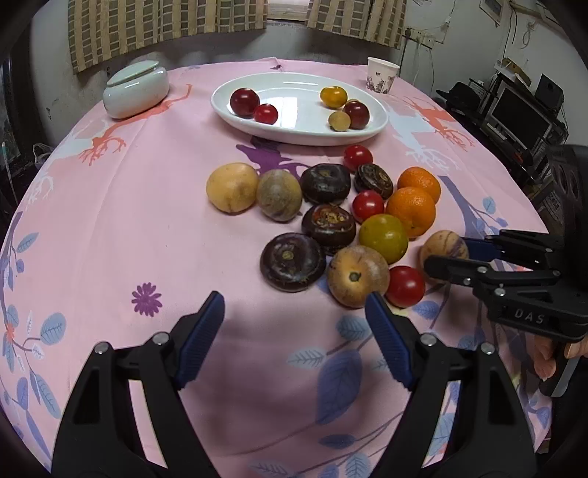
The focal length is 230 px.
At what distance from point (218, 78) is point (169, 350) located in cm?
49.7

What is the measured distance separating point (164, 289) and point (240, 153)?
0.15 metres

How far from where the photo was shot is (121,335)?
4.44 inches

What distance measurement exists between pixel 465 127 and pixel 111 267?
4.754 ft

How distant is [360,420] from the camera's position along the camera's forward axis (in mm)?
100

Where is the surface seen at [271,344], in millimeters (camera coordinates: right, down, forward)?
(-14, 70, 130)

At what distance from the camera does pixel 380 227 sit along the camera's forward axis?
15.4cm

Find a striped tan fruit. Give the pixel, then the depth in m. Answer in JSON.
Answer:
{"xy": [441, 246], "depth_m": 0.144}

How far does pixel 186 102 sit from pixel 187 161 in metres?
0.18

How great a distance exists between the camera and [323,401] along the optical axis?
0.11m

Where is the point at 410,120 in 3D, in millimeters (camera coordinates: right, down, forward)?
(217, -211, 344)

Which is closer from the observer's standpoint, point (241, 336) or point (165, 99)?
point (241, 336)

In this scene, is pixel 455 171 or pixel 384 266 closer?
pixel 384 266

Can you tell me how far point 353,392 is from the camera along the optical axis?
11.3 centimetres

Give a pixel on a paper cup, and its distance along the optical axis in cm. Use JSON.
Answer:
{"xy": [382, 75], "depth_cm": 36.4}

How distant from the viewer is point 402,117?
13.65 inches

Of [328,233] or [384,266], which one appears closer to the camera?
[384,266]

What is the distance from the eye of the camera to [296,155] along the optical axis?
0.24m

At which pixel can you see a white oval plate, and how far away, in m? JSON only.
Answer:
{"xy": [294, 138], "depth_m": 0.219}

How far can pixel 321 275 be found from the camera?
0.15 meters

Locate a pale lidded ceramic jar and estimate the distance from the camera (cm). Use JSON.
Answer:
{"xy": [136, 90], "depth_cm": 25.6}
